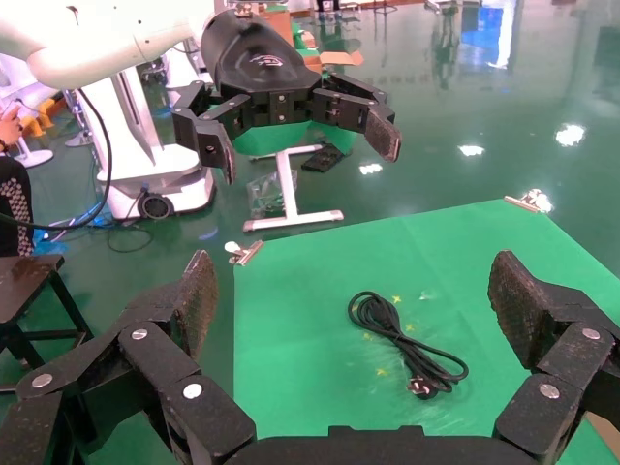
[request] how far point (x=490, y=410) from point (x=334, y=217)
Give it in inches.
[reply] Approximately 55.2 in.
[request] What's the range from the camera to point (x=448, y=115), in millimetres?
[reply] Approximately 2502 mm.
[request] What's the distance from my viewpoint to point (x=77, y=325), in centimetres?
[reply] Approximately 131.6 cm.
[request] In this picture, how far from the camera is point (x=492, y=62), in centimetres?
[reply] Approximately 307.5 cm.
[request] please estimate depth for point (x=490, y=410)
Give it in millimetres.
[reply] Approximately 472 mm.
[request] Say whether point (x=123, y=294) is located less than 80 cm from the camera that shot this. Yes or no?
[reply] No.
